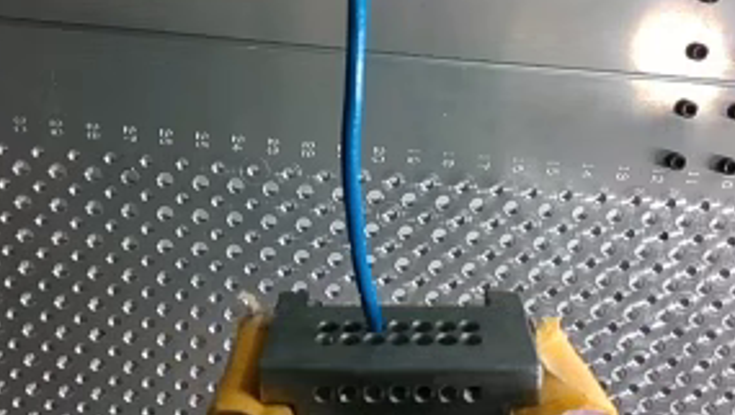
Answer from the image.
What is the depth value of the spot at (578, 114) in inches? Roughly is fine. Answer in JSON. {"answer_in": 17}
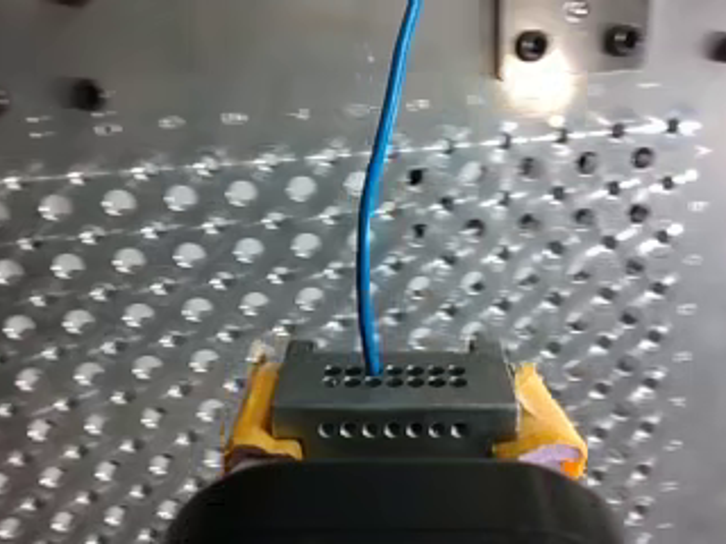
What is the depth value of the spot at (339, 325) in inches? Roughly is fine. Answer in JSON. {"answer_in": 10}
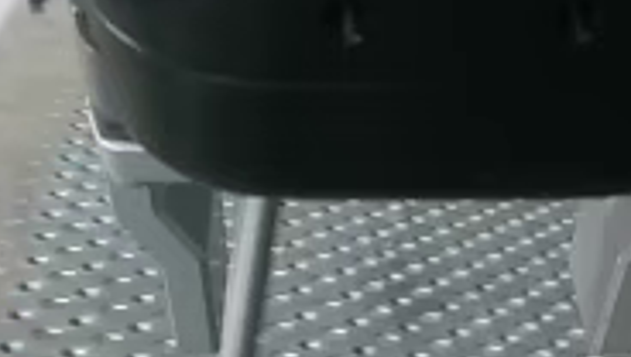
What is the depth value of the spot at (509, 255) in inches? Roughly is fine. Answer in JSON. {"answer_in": 18}
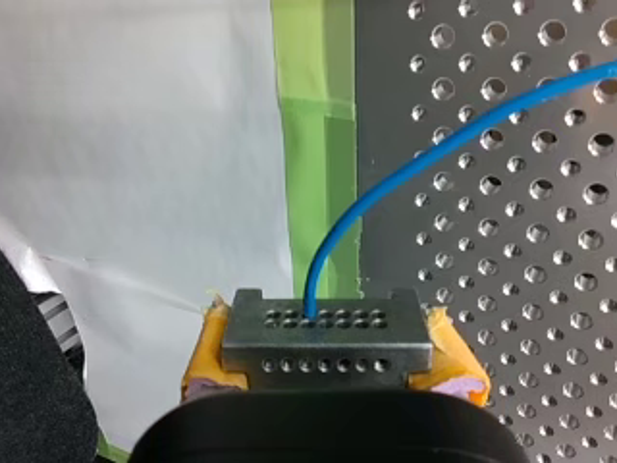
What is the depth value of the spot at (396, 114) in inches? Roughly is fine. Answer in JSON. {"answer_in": 10}
